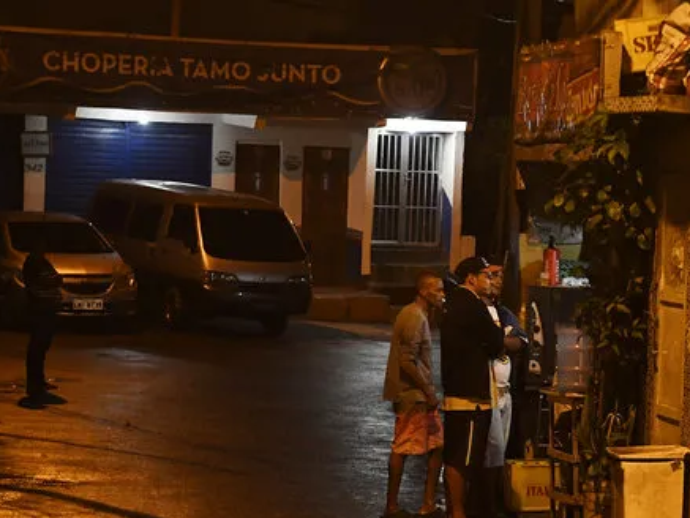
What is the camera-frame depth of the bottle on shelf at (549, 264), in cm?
1282.0
